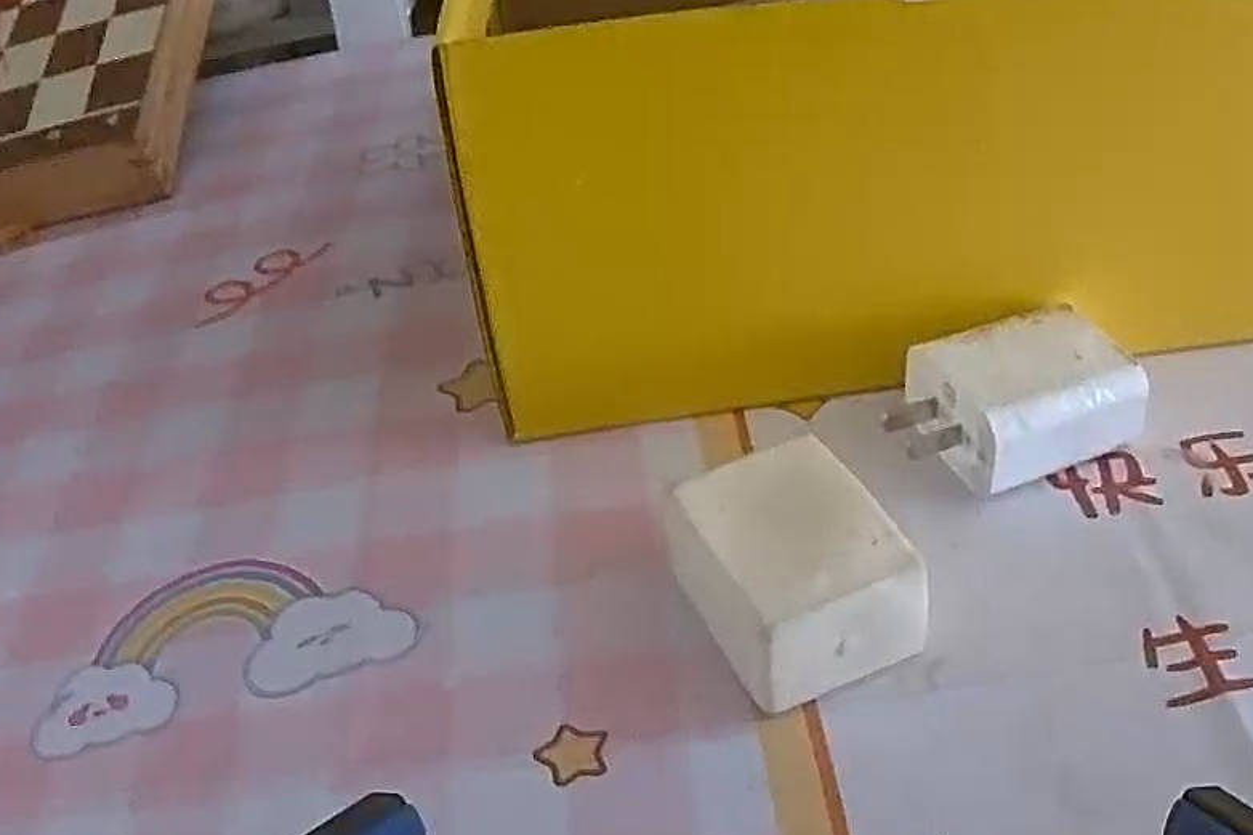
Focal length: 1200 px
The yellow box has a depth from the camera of 11.8 inches.
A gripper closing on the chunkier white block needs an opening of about 1.9 inches.
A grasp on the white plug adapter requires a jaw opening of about 2.3 inches.
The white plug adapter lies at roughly 11.6 inches from the camera.
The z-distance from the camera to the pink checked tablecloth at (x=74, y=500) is 12.5 inches.
